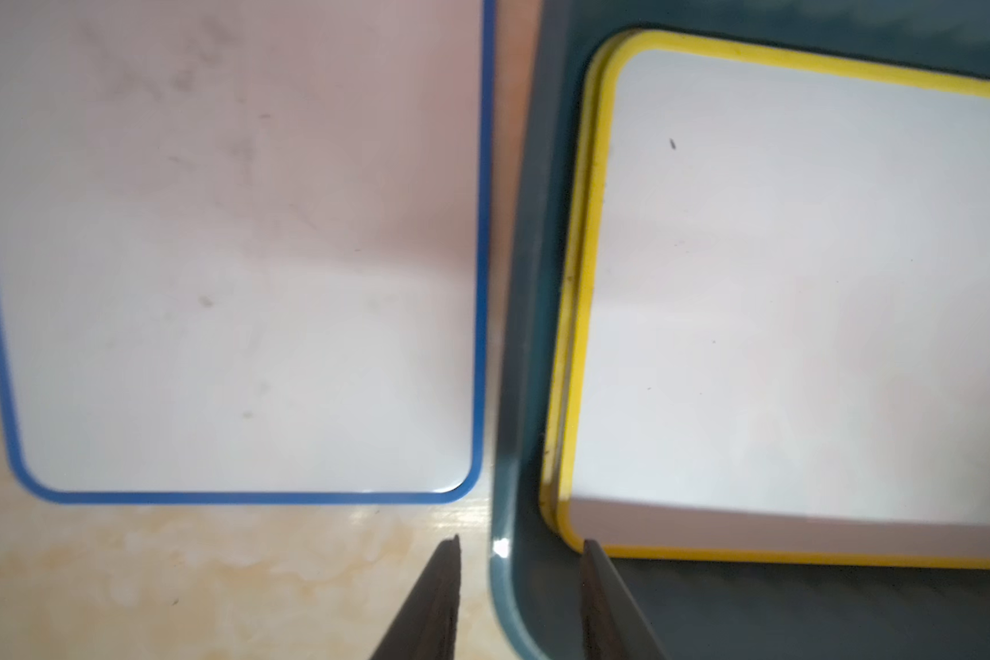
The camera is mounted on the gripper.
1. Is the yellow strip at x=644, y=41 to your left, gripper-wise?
No
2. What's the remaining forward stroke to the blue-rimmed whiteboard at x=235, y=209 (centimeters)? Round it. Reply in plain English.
In the gripper's forward direction, the gap from the tips to the blue-rimmed whiteboard at x=235, y=209 measures 11 cm.
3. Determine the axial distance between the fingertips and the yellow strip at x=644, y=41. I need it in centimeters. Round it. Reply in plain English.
In the pointing direction, the distance still to close between the jaws and the yellow strip at x=644, y=41 is 12 cm.
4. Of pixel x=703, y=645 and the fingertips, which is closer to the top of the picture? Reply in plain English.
The fingertips are closer to the top edge than pixel x=703, y=645.
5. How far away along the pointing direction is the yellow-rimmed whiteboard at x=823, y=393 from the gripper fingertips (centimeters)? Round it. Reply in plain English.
The along-axis distance from the fingertips to the yellow-rimmed whiteboard at x=823, y=393 works out to 9 cm.
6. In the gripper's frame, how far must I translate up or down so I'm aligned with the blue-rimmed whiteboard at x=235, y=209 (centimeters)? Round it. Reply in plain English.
The up/down offset of the blue-rimmed whiteboard at x=235, y=209 from the tool axis, in the gripper's own frame, is 6 cm up.
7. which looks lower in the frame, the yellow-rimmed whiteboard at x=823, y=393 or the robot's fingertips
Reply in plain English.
The robot's fingertips are lower in the frame.
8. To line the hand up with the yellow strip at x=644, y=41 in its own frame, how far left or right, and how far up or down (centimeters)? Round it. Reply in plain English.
To center the yellow strip at x=644, y=41 on the tool axis, the gripper moves 5 cm to the right and 12 cm up.
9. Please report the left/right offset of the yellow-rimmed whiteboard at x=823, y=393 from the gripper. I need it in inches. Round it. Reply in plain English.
In the left-right direction, the yellow-rimmed whiteboard at x=823, y=393 is displaced from the claw by 6 in to the right.
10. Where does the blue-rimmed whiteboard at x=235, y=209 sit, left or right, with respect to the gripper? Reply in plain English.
The blue-rimmed whiteboard at x=235, y=209 lies to the gripper's left.
